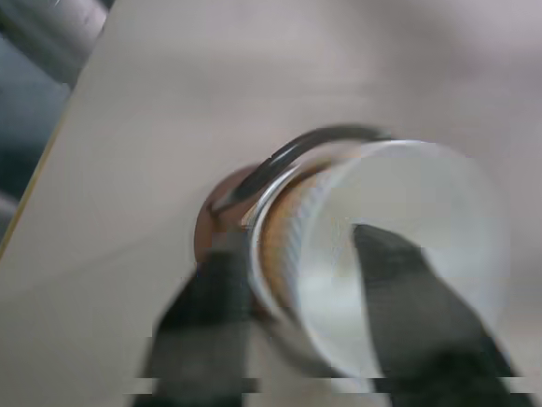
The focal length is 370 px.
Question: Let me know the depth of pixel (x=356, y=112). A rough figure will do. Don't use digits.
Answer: Twenty-seven centimetres.

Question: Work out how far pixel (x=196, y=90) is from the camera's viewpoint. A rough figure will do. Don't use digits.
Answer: Twenty-four centimetres.

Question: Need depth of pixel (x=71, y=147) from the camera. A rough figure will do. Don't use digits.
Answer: Twenty-two centimetres.

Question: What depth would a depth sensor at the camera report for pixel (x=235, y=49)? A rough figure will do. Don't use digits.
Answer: Twenty-five centimetres.

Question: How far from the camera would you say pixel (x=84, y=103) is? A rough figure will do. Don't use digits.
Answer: Twenty-two centimetres.

